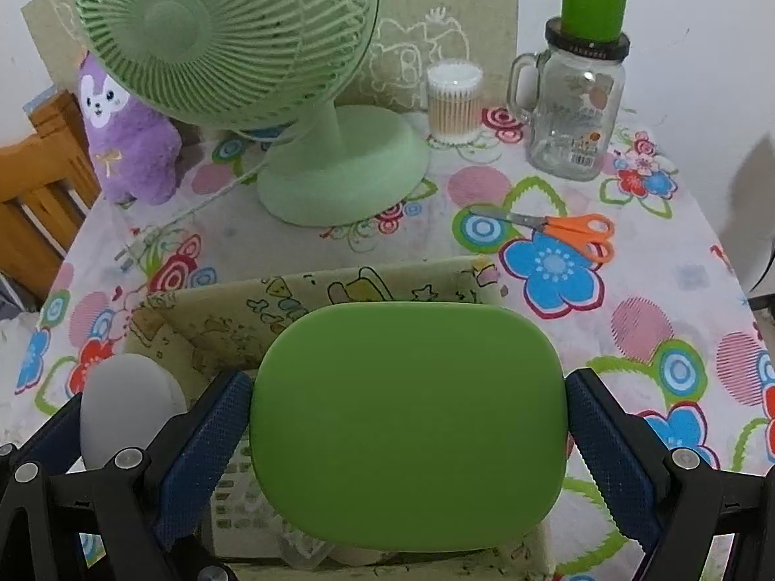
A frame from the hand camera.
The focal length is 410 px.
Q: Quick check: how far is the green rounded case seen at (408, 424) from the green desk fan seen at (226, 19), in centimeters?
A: 20.0 cm
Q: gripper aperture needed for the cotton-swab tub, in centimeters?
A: 5.1 cm
